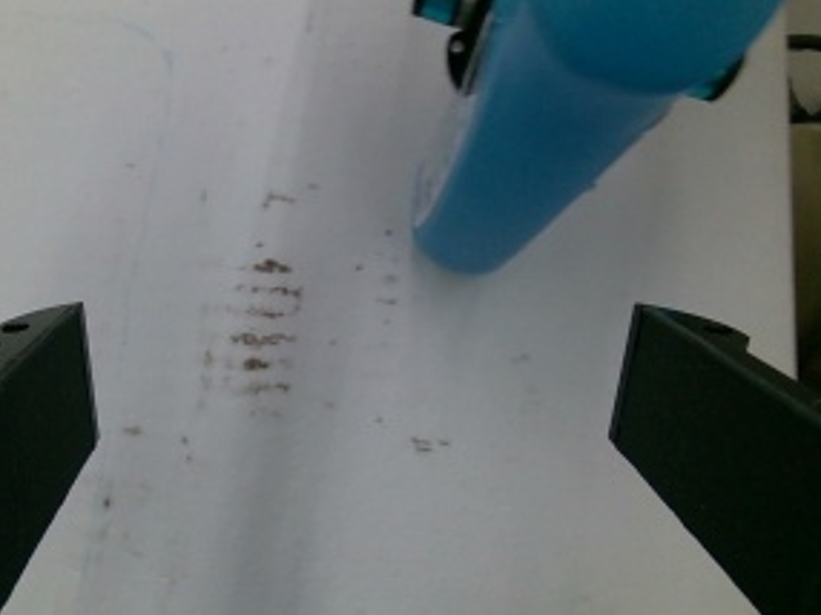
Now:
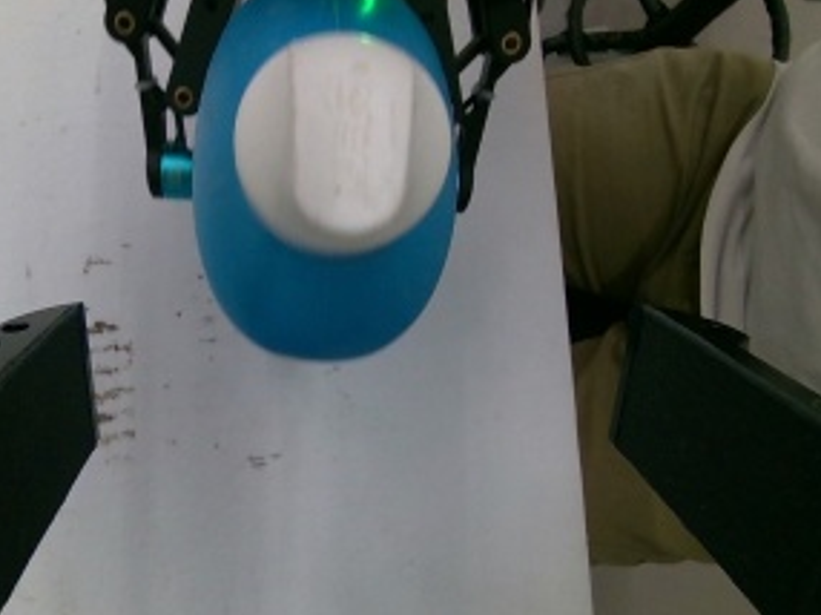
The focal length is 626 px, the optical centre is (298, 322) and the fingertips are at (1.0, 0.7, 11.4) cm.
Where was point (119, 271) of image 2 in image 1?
[301, 211]
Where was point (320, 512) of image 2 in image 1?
[486, 518]
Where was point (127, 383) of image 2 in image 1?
[290, 331]
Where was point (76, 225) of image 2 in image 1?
[263, 156]
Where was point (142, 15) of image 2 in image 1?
out of view
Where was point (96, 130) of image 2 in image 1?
[300, 67]
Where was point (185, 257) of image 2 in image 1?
[375, 208]
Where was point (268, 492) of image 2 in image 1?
[430, 483]
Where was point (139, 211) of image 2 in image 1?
[332, 154]
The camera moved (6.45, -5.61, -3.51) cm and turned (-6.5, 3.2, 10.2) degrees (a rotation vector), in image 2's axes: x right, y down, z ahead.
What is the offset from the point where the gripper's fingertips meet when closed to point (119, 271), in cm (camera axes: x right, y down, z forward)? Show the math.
Same point in image 1: (301, 211)
Lens distortion: small
With the camera's turn undone = (301, 211) rotated by (6.5, -3.2, -10.2) degrees = (239, 140)
Shift in y = 140 - 271 = -131 px
Pixels from centre = 140 - 322 = -182 px
Depth = (focal length * move down - pixels from centre * move ahead) / shift = (626 * (-5.61) - (-182) * (-3.51)) / (-131) = (-3511.86 - 638.82) / (-131) = -4150.68 / (-131) = 31.7 cm
Right of the camera = (x - centre x) * depth / focal length = (119 - 298) * 31.7 / 626 = -9.1 cm
Down from the camera = (y - centre y) * depth / focal length = (271 - 322) * 31.7 / 626 = -2.6 cm
Offset = (right, down, depth) - fingertips = (-9.1, -2.6, 31.7) - (1.0, 0.7, 11.4) = (-10.1, -3.3, 20.3) cm
Between the fingers? no
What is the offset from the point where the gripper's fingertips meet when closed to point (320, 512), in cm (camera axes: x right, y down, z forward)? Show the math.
Same point in image 1: (486, 518)
Lens distortion: small
With the camera's turn undone = (486, 518) rotated by (6.5, -3.2, -10.2) degrees = (469, 409)
Shift in x = 469 - 320 = 149 px
Pixels from centre = 469 - 298 = 171 px
Depth = (focal length * move right - pixels from centre * move ahead) / shift = (626 * 6.45 - 171 * (-3.51)) / 149 = (4037.7 - (-600.21)) / 149 = 4637.91 / 149 = 31.1 cm
Right of the camera = (x - centre x) * depth / focal length = (320 - 298) * 31.1 / 626 = 1.1 cm
Down from the camera = (y - centre y) * depth / focal length = (512 - 322) * 31.1 / 626 = 9.4 cm
Offset = (right, down, depth) - fingertips = (1.1, 9.4, 31.1) - (1.0, 0.7, 11.4) = (0.1, 8.7, 19.7) cm
Between the fingers? no
